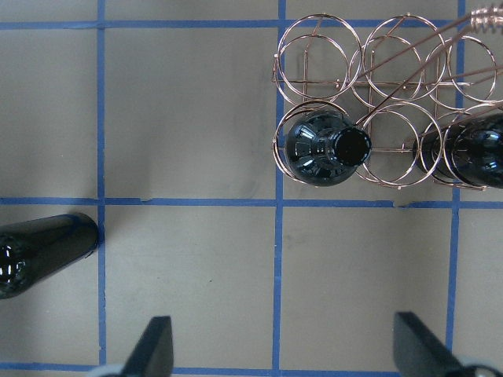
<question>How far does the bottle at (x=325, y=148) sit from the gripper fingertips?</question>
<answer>13.9 cm</answer>
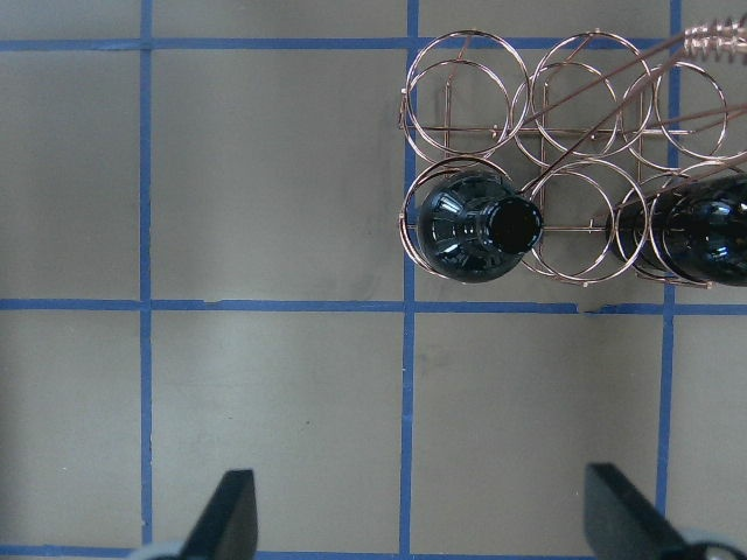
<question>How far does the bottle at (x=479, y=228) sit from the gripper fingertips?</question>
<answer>12.7 cm</answer>
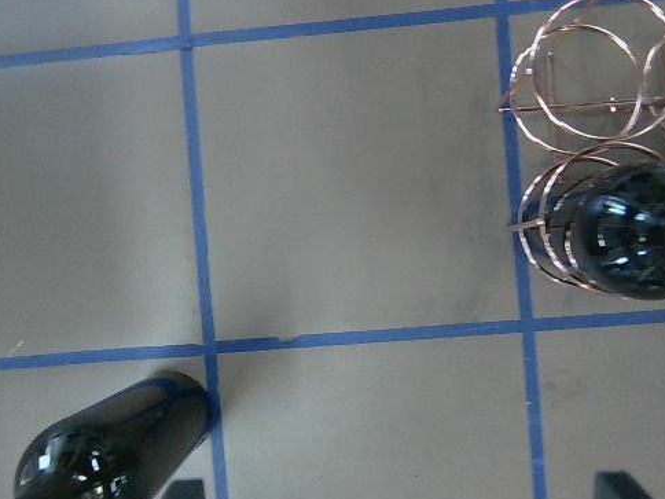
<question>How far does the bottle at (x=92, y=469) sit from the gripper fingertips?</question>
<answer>23.5 cm</answer>
